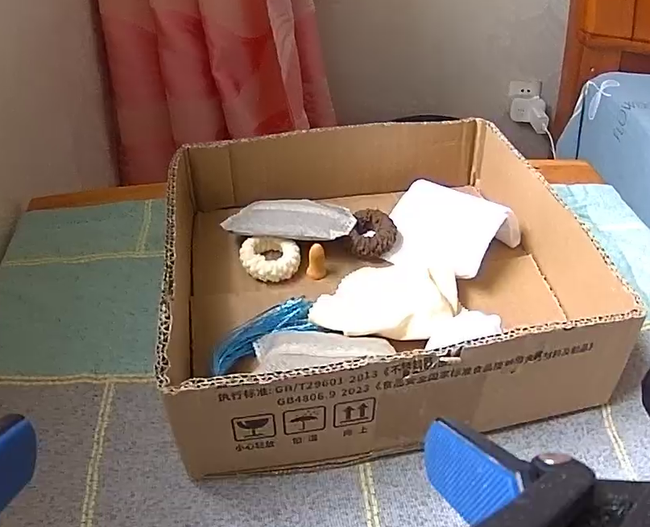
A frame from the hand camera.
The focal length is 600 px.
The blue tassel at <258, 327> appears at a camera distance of 14.1 inches.
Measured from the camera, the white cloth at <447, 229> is 16.7 inches away.
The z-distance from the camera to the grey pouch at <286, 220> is 16.7 inches.
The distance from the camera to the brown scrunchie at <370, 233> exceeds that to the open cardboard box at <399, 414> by 5.9 inches.
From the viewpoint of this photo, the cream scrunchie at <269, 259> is 16.8 inches away.
